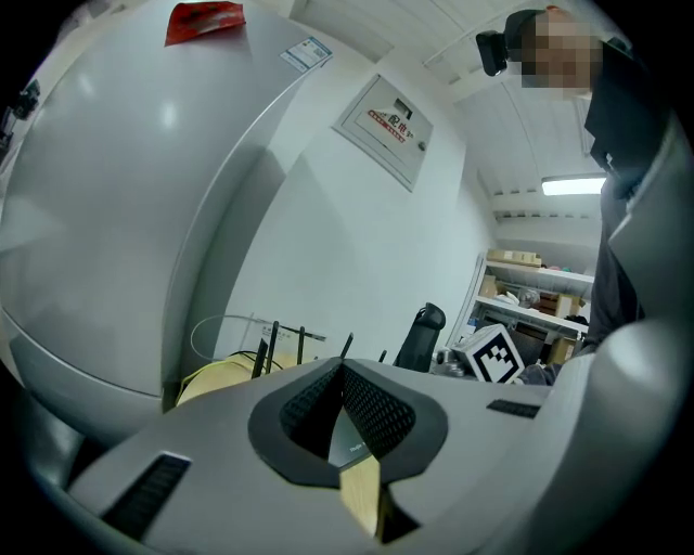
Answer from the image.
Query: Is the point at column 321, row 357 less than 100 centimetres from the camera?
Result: yes
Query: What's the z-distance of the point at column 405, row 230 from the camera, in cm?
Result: 75.9 centimetres
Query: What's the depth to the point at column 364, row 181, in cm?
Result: 63.0 centimetres
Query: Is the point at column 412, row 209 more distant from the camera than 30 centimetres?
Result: yes
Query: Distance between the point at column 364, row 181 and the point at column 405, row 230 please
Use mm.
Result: 301 millimetres
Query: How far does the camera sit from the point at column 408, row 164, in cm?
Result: 70.8 centimetres
